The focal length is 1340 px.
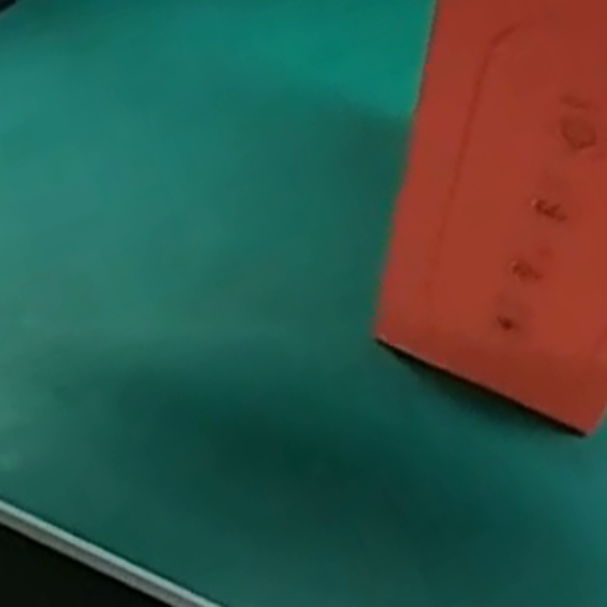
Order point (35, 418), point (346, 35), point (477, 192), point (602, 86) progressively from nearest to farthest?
point (602, 86)
point (477, 192)
point (35, 418)
point (346, 35)

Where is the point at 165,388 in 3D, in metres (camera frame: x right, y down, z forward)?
(-0.042, 0.026, 0.410)

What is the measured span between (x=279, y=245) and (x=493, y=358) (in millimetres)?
83

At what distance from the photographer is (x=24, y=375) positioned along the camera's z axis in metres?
0.408

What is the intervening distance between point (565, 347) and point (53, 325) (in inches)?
6.13

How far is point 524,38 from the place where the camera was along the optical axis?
276 millimetres

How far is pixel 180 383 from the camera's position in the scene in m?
0.410

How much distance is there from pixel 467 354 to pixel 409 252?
0.145 ft

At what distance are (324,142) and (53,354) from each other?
11.3cm

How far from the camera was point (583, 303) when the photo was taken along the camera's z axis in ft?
1.137

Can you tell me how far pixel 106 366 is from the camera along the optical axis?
41.0 cm

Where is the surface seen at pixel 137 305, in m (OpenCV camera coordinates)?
(-0.051, 0.001, 0.417)

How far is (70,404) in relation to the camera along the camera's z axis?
40.5 cm

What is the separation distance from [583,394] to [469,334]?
0.037m

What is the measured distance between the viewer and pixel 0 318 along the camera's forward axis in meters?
0.413

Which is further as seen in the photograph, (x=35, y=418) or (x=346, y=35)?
(x=346, y=35)

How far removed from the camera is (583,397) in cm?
38.2

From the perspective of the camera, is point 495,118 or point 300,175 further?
point 300,175

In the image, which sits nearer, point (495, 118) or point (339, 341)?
point (495, 118)

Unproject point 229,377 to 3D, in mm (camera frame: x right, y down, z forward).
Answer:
(-22, 23, 412)

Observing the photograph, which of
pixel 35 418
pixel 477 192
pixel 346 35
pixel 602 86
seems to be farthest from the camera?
pixel 346 35

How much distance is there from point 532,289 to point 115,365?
0.438 feet

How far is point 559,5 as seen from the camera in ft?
0.862
